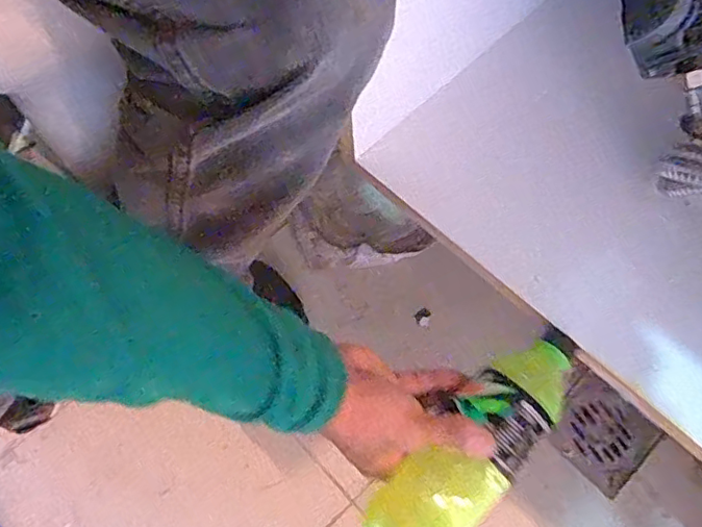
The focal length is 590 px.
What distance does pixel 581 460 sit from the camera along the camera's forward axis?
63.4cm

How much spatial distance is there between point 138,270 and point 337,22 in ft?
0.531

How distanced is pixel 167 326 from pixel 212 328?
0.091 ft

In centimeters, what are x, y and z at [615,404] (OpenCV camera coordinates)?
(29.0, 15.5, 64.5)

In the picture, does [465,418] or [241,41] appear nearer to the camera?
[241,41]

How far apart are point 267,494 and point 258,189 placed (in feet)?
1.220

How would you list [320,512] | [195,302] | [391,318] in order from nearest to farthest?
[195,302], [320,512], [391,318]

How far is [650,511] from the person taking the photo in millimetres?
606

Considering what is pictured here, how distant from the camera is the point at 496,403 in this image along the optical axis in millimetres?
439

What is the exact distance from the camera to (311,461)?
2.094 ft

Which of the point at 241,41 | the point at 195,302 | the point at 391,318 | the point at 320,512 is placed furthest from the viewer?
the point at 391,318

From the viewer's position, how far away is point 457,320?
0.697 m

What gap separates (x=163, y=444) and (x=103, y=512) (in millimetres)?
90

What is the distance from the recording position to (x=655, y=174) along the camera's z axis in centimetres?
50.3

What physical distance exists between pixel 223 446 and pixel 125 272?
402 mm

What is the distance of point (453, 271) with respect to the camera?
0.709 meters

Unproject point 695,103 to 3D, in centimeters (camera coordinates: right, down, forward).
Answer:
(25.2, -11.7, 43.1)

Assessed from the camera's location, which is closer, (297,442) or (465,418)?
(465,418)

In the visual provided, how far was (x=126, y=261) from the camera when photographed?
30.1cm

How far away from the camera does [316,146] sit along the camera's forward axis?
378mm

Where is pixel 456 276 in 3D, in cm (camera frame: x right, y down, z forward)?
(12.7, 1.6, 70.6)

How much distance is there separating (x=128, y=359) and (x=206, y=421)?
379 mm

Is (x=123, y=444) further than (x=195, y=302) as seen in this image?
Yes
